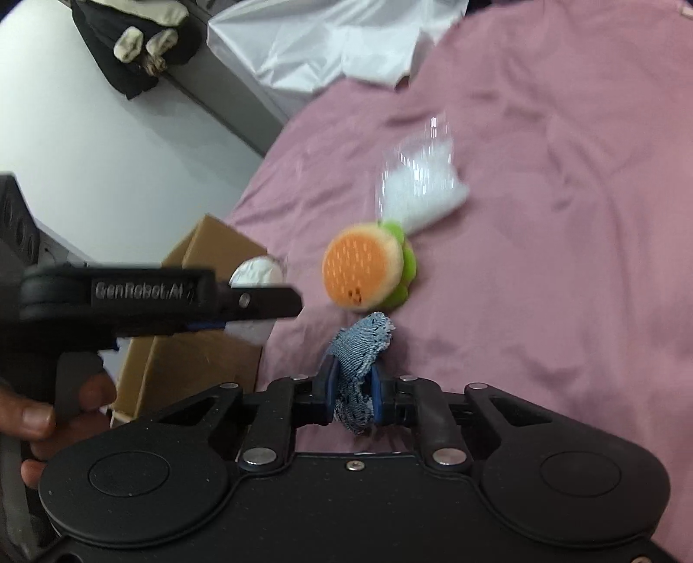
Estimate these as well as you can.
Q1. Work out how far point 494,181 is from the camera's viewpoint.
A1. Depth: 18.0cm.

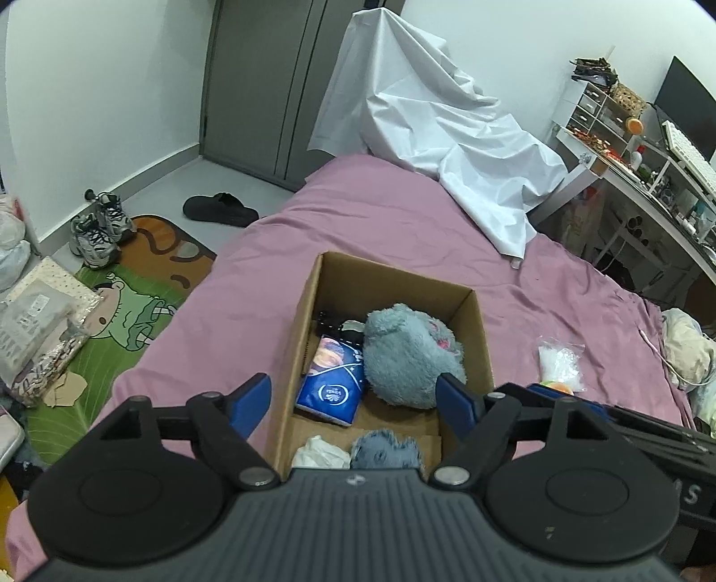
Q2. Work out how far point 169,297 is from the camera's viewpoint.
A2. Depth: 84.5cm.

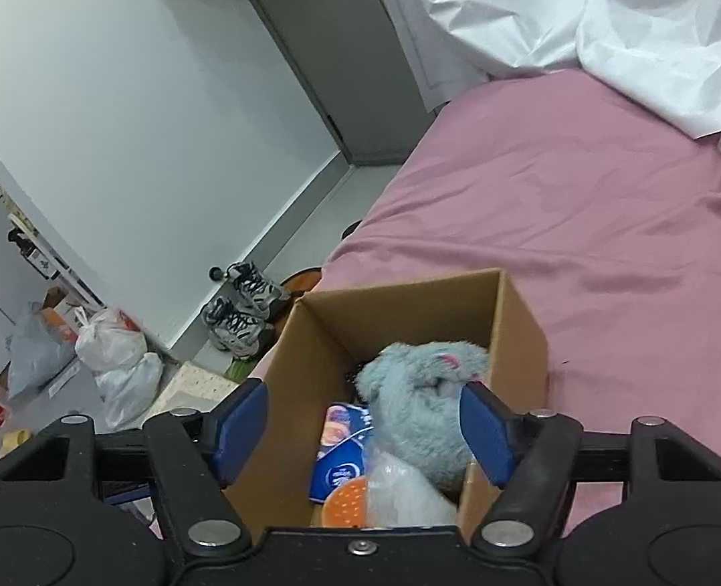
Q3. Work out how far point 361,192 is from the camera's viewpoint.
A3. Depth: 159.9cm.

